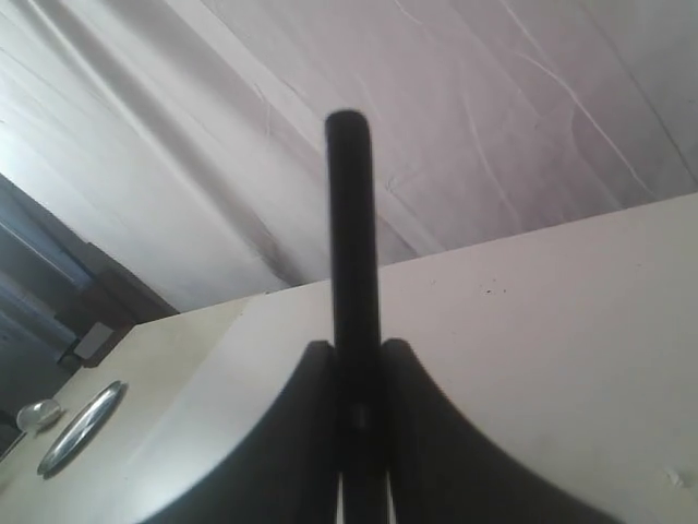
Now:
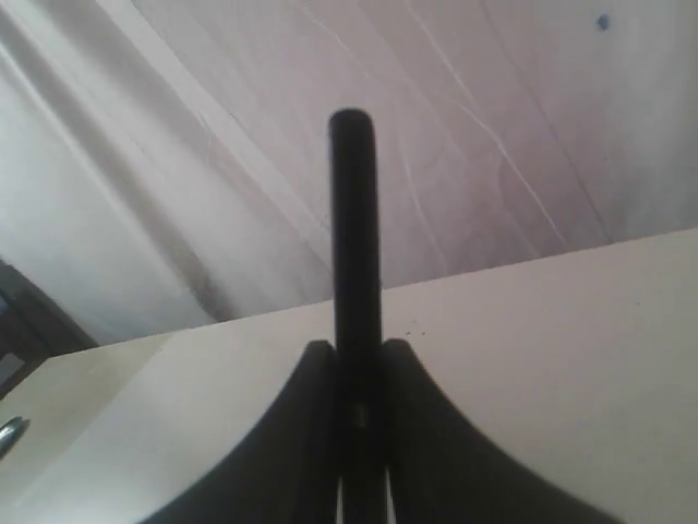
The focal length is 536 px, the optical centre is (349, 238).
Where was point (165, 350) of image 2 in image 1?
[244, 316]
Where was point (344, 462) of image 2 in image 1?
on the gripper
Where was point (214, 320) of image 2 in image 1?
[286, 284]
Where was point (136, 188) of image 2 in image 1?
[203, 164]
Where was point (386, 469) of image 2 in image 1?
on the gripper
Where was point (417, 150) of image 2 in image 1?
[483, 106]
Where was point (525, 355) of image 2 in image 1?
[614, 312]
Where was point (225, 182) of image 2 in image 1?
[288, 153]
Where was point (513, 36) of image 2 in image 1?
out of view
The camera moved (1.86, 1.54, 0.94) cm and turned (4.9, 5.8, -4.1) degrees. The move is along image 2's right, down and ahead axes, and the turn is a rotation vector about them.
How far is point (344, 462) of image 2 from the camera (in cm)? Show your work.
Match in image 1: it moves with the camera, so can't triangulate
Depth ≈ 10.2 cm
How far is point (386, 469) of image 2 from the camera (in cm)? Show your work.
Match in image 1: it moves with the camera, so can't triangulate
Depth ≈ 10.4 cm
